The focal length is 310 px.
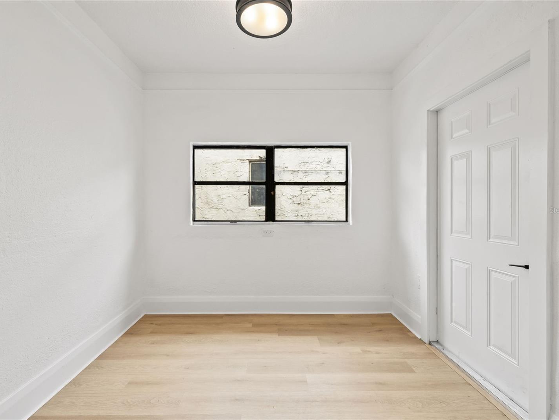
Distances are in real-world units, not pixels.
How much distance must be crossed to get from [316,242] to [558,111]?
7.96 feet

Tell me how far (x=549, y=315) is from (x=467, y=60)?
1750 millimetres

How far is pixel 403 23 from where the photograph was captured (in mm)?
2635

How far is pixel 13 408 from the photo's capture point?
5.55ft

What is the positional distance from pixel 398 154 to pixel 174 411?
3.09 metres

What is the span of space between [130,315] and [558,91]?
12.3 feet

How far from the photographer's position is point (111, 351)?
2.64 metres

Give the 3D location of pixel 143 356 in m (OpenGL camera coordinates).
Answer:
(-1.14, -1.22, -2.55)

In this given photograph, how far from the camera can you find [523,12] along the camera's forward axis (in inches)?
71.3

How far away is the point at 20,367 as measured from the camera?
1753 millimetres

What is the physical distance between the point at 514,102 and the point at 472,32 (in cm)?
68

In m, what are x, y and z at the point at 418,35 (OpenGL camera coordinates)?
(1.25, 1.57, -2.82)

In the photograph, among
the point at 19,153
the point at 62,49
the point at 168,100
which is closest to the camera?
the point at 19,153

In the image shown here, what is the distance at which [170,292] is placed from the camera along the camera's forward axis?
3.57 m

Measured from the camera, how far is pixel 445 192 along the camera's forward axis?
8.86 ft

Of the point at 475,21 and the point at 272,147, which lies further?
the point at 272,147

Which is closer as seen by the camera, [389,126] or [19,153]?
[19,153]

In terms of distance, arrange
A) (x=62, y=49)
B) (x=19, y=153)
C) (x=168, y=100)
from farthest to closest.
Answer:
1. (x=168, y=100)
2. (x=62, y=49)
3. (x=19, y=153)

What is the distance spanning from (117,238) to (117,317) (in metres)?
0.76

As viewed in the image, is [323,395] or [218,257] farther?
[218,257]

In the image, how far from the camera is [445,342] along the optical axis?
8.97 ft

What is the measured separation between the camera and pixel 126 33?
2.68m

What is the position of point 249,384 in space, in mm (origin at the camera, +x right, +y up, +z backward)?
(-213, -1219, -2160)
